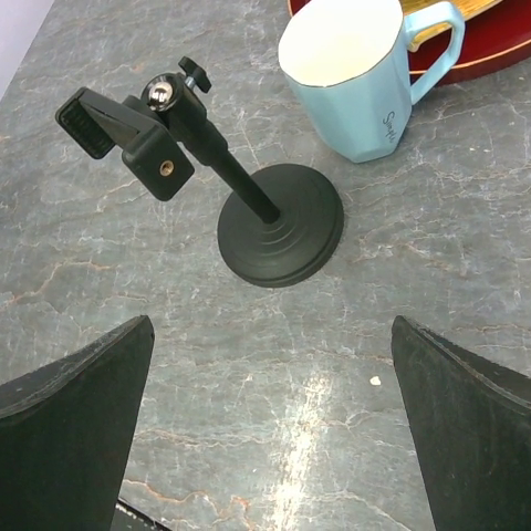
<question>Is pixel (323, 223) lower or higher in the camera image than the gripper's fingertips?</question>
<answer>higher</answer>
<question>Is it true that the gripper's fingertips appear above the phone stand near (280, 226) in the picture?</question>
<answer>no</answer>
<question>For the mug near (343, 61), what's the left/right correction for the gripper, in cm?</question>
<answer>right by 4.5</answer>
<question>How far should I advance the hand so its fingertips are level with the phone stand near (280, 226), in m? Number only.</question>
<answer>0.175</answer>
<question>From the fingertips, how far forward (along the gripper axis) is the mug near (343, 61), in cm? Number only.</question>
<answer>19.1</answer>
